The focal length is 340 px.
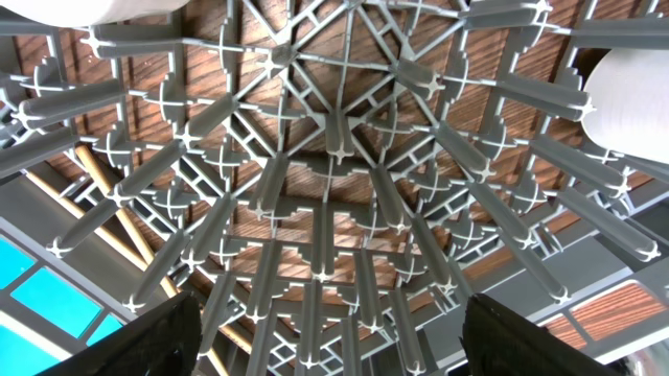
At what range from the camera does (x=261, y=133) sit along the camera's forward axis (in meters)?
0.239

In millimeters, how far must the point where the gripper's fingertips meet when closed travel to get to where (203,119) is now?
127

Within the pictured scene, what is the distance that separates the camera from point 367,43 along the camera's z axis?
21.9cm

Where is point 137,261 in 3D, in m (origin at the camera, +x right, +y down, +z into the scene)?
(-0.155, 0.060, 0.270)

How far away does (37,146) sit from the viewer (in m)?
0.205

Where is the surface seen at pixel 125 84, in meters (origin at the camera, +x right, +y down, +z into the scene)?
(-0.143, -0.071, 0.234)

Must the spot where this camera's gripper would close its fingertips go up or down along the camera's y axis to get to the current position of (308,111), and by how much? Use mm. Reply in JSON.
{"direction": "up", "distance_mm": 86}

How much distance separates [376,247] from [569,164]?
15.0 centimetres

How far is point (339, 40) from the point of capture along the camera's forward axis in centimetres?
21.7

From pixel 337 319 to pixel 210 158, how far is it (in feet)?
0.592

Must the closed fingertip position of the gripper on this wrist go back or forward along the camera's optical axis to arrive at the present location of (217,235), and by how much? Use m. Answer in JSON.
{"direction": "forward", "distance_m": 0.123}

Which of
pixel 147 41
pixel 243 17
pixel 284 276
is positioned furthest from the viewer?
pixel 284 276

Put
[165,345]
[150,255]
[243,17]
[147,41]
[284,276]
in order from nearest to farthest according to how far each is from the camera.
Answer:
[165,345]
[147,41]
[243,17]
[150,255]
[284,276]

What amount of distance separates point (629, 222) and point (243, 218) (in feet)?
1.007

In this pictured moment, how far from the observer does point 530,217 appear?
0.897 feet

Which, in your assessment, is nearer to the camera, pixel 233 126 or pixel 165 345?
pixel 165 345

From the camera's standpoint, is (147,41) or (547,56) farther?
(547,56)

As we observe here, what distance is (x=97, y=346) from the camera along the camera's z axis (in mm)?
62

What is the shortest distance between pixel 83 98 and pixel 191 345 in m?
0.163

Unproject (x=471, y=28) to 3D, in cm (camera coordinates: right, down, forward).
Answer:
(8.5, -9.5, 20.3)

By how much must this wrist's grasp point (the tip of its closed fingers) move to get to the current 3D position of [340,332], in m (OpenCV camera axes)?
(0.008, 0.100, 0.218)

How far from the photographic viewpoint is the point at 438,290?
297mm

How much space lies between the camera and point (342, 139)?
0.176 meters

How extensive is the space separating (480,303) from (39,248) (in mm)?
270

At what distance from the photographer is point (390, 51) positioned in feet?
0.714

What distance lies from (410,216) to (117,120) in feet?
0.726

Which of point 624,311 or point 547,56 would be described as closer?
point 547,56
